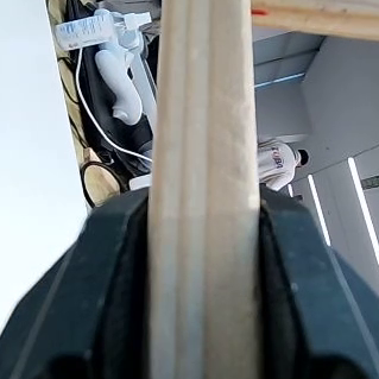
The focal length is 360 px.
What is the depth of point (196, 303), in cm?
6.9
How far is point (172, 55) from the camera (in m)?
0.091
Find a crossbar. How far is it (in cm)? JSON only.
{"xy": [200, 163], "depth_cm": 7.8}
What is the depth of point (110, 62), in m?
0.607
